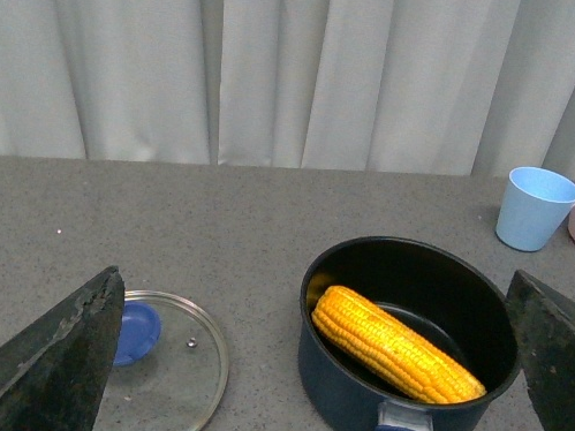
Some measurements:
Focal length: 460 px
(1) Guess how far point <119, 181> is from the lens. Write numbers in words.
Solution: six hundred twenty-four millimetres
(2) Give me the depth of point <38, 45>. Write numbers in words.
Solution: five hundred sixty-four millimetres
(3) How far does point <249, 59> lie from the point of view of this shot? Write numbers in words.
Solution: five hundred eighty-one millimetres
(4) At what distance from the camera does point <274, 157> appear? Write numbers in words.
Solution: six hundred ninety-four millimetres
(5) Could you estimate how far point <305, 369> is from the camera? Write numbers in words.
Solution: three hundred seventy-two millimetres
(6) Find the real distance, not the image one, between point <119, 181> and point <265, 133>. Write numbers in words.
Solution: two hundred sixteen millimetres
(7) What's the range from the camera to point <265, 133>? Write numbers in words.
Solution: six hundred fifty-nine millimetres
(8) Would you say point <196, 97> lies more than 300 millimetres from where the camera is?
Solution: yes
